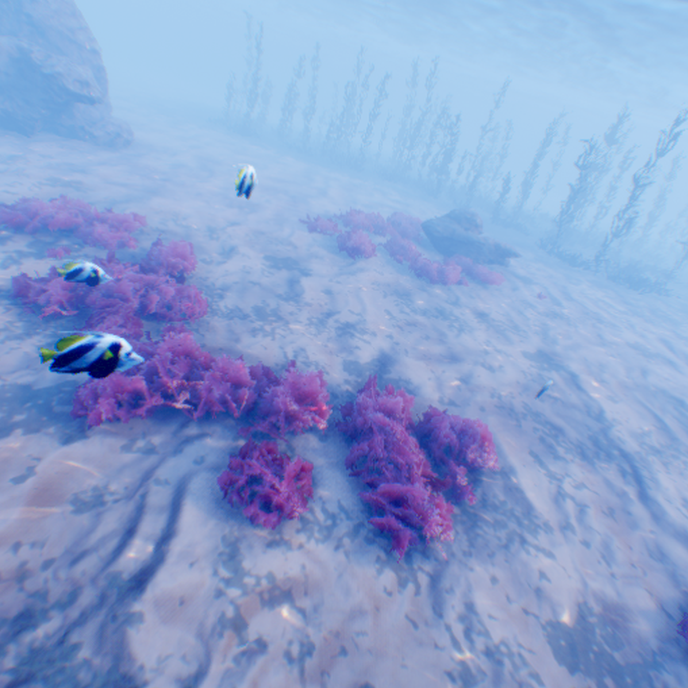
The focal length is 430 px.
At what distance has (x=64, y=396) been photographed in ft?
20.9

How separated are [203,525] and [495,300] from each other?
11.9 meters

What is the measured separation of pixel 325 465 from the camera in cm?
636

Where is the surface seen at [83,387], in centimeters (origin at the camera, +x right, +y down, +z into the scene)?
(-335, 53, 589)

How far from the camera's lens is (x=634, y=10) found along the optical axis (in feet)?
68.3

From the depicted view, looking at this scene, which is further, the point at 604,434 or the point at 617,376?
the point at 617,376

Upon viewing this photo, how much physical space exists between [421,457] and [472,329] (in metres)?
6.05

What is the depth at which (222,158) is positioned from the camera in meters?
23.3

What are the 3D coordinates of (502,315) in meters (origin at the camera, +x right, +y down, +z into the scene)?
(5.00, -0.92, 13.25)

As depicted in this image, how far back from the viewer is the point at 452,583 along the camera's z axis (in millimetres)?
5239

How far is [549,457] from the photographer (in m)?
7.70

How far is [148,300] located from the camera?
8.39 meters

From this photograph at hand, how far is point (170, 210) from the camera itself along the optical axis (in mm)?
14122

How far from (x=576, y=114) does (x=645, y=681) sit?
8742 cm

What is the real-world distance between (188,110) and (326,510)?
4156cm

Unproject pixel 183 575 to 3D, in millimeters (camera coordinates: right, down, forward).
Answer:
(-1615, 2329, 4693)

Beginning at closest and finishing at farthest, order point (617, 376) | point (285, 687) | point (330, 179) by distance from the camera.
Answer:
1. point (285, 687)
2. point (617, 376)
3. point (330, 179)

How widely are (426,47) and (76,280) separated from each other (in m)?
59.5

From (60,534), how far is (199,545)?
4.49 ft

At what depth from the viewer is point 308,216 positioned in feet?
52.9

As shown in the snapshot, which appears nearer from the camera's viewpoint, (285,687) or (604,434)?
(285,687)

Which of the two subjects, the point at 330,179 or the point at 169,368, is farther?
the point at 330,179

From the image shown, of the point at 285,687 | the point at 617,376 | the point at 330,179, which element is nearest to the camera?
the point at 285,687
